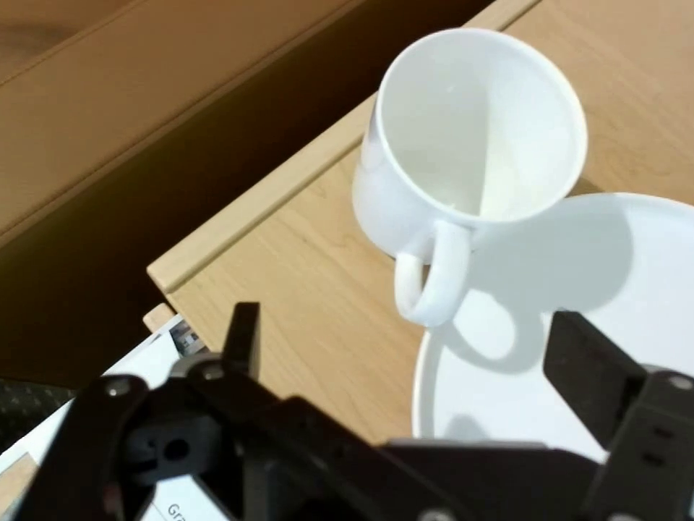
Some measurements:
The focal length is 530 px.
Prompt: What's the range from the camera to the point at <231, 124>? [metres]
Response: Roughly 0.401 m.

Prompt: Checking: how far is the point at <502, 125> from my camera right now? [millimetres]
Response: Around 273 mm.

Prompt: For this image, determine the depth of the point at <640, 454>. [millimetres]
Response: I'd say 88 mm.

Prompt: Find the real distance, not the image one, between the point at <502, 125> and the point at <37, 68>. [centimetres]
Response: I'd say 30.3 cm.

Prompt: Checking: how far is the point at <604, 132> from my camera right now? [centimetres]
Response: Approximately 37.4 cm.

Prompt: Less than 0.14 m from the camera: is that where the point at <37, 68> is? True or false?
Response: false

